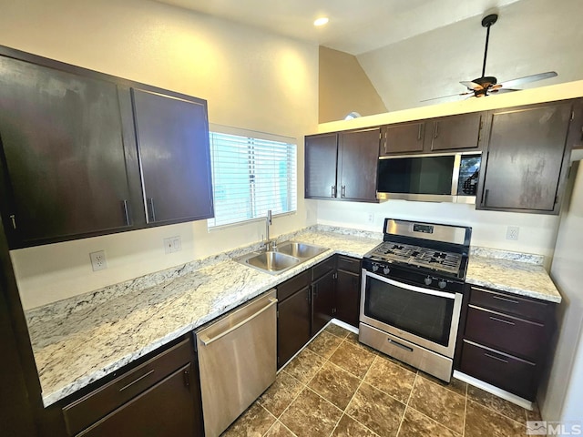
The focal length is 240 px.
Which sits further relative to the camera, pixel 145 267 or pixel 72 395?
pixel 145 267

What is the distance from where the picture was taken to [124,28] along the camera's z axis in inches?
57.6

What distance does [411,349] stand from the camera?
6.93ft

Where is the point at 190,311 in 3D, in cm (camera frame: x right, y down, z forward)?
(-58, 54, 136)

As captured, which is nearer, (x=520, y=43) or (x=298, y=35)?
(x=298, y=35)

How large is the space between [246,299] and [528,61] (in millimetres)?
4640

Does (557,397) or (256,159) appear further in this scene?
(256,159)

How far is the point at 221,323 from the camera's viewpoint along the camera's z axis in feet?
4.68

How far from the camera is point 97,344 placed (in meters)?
1.10

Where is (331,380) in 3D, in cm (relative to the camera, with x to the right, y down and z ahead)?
(34, 138, 204)

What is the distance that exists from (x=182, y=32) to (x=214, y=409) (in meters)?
2.58

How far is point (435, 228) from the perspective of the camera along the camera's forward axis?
2.44 metres

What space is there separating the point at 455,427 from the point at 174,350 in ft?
6.36

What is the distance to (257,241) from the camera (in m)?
2.49

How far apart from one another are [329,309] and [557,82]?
447 centimetres

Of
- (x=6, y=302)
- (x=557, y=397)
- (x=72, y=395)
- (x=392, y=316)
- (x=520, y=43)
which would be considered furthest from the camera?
(x=520, y=43)

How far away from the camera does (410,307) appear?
209 cm

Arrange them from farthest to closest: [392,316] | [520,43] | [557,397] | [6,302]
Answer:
[520,43]
[392,316]
[557,397]
[6,302]

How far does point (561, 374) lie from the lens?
57.1 inches

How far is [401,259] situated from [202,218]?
176 cm

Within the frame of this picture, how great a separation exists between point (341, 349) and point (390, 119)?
2381 mm

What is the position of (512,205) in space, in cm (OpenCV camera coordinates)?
(171, -10, 185)

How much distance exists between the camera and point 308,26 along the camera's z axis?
2295 millimetres
